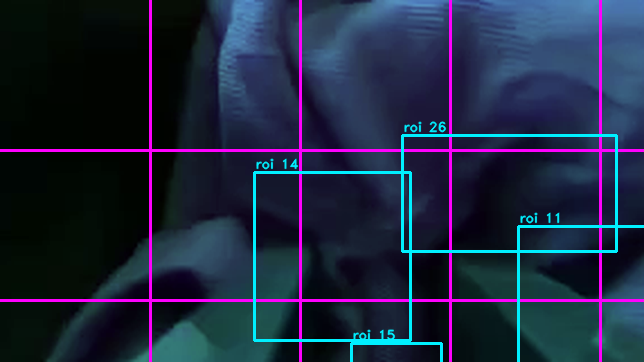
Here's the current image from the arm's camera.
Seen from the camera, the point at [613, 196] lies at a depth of 3.7 inches.
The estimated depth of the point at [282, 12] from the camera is 3.8 inches.
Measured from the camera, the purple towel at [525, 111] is 3.7 inches away.
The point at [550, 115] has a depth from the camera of 3.7 inches.
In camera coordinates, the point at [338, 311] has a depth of 3.8 inches.
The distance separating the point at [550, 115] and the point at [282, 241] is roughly 1.5 inches.
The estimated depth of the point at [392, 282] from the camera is 3.8 inches.
